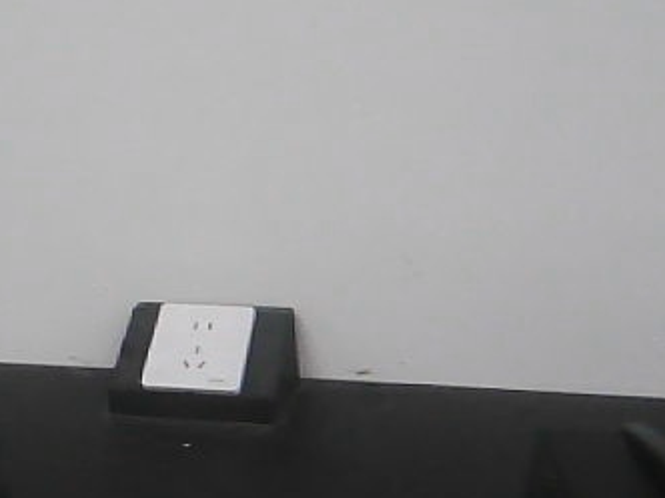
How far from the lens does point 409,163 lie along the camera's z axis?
0.795 metres

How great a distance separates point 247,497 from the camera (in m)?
0.688

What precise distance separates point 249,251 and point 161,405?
149 mm

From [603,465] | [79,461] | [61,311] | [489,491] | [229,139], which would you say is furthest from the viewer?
[61,311]

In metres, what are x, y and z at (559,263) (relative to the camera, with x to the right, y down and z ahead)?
(0.181, 0.011, 0.802)

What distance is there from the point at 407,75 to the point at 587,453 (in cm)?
68.1

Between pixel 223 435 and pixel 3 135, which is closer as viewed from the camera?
pixel 223 435

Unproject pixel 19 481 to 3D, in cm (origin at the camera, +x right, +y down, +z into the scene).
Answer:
(-23.0, 17.1, 71.9)

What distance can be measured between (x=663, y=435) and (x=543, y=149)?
238 millimetres

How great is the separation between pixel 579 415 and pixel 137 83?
447 millimetres

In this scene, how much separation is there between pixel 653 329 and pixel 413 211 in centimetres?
21.1

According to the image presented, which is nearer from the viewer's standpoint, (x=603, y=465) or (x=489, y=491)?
(x=603, y=465)

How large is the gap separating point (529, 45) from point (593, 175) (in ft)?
0.369

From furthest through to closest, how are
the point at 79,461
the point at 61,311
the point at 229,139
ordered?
the point at 61,311
the point at 229,139
the point at 79,461

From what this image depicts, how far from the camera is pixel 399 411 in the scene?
80.5 centimetres

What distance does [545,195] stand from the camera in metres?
0.786

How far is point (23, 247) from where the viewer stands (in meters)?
0.876

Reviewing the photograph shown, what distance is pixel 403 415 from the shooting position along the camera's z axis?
80.1cm

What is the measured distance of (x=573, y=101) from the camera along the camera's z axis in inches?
29.89

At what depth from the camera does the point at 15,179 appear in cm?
85.5

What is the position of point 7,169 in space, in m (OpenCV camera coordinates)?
(-0.286, -0.071, 0.853)

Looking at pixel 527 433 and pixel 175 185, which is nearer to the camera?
pixel 527 433

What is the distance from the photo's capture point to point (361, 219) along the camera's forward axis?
0.816 meters
